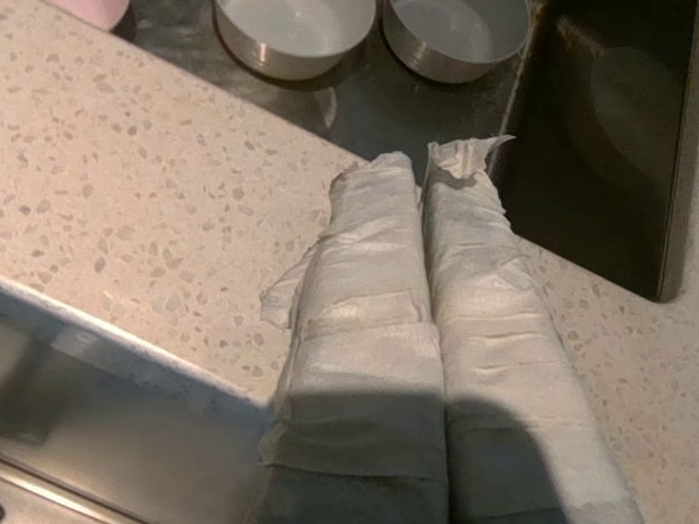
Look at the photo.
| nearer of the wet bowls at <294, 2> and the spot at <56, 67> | spot at <56, 67> |
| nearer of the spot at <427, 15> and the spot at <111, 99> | spot at <111, 99> |
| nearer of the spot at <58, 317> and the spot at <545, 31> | spot at <58, 317> |
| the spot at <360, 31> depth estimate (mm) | 551 |
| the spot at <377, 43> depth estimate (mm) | 582 |
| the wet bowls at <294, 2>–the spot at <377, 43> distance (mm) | 73 |
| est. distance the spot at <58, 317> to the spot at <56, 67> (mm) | 83 |
